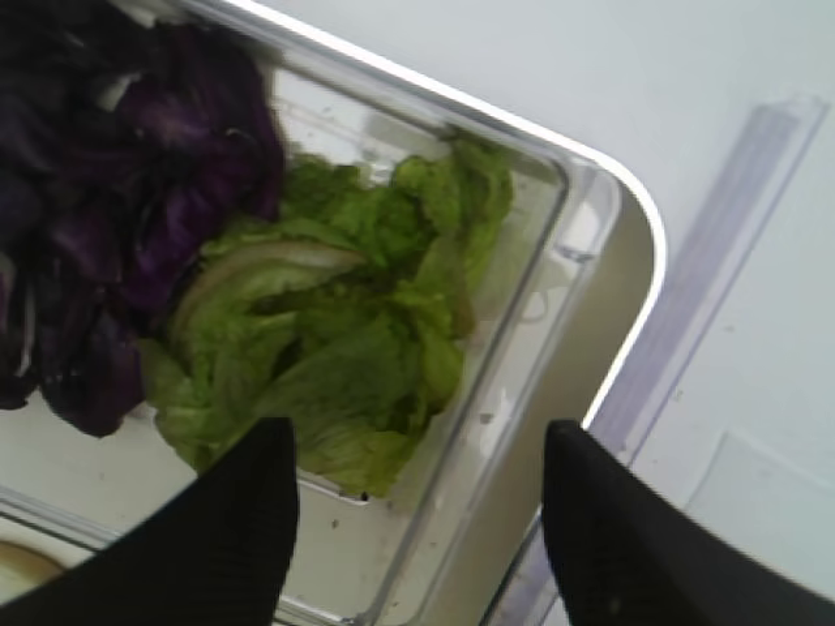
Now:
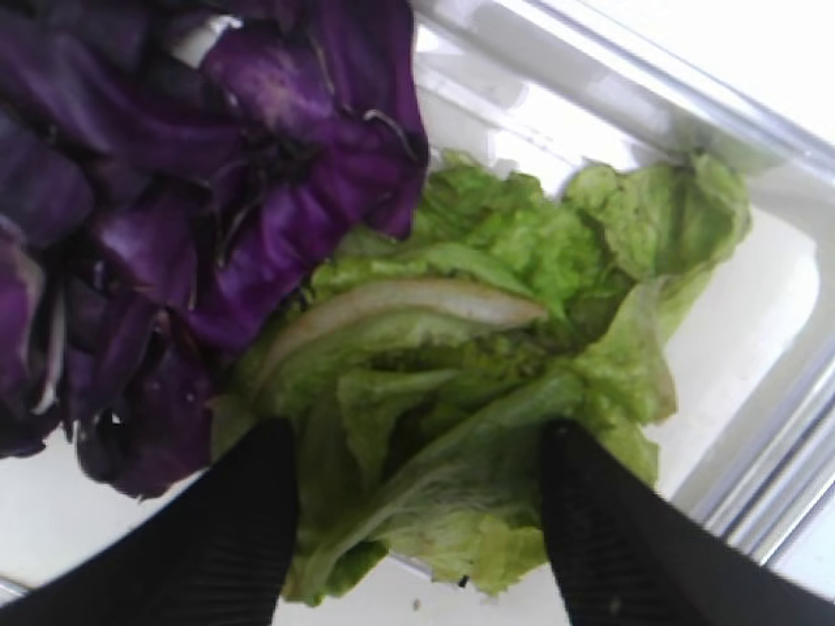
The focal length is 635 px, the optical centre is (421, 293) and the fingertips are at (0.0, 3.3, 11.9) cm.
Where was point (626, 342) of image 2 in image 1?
[432, 278]
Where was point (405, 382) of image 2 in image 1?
[273, 320]
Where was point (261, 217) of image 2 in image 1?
[164, 211]
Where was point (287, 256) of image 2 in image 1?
[185, 238]
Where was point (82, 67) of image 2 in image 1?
[24, 115]
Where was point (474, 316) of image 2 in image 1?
[309, 263]
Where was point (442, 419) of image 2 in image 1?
[308, 350]
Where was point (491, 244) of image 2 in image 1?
[331, 218]
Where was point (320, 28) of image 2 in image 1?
[192, 76]
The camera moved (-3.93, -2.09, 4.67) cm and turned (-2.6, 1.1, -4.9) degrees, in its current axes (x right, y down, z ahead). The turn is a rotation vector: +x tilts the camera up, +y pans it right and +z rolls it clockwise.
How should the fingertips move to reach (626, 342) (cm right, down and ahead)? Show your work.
In image 1: (432, 278)
Lens distortion: small
Corrected for the turn = (432, 278) rotated by (2.6, -1.1, 4.9) degrees = (422, 250)
Parallax in x = 422 - 626 = -204 px
Pixels from centre = 422 - 421 = 1 px
Depth = (focal length * move right - pixels from centre * move ahead) / parallax = (635 * (-3.93) - 1 * 4.67) / (-204) = (-2495.55 - 4.67) / (-204) = -2500.22 / (-204) = 12.3 cm
Right of the camera = (x - centre x) * depth / focal length = (626 - 421) * 12.3 / 635 = 4.0 cm
Down from the camera = (y - centre y) * depth / focal length = (342 - 293) * 12.3 / 635 = 0.9 cm
Offset = (right, down, depth) - fingertips = (4.0, 0.9, 12.3) - (0.0, 3.3, 11.9) = (4.0, -2.4, 0.4) cm
Between the fingers? no
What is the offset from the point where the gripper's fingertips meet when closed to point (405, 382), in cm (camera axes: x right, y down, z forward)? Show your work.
In image 1: (273, 320)
Lens distortion: small
Corrected for the turn = (273, 320) rotated by (2.6, -1.1, 4.9) degrees = (260, 278)
Parallax in x = 260 - 405 = -145 px
Pixels from centre = 260 - 421 = -161 px
Depth = (focal length * move right - pixels from centre * move ahead) / parallax = (635 * (-3.93) - (-161) * 4.67) / (-145) = (-2495.55 - (-751.87)) / (-145) = -1743.68 / (-145) = 12.0 cm
Right of the camera = (x - centre x) * depth / focal length = (405 - 421) * 12.0 / 635 = -0.3 cm
Down from the camera = (y - centre y) * depth / focal length = (382 - 293) * 12.0 / 635 = 1.7 cm
Offset = (right, down, depth) - fingertips = (-0.3, 1.7, 12.0) - (0.0, 3.3, 11.9) = (-0.3, -1.6, 0.1) cm
Between the fingers? maybe
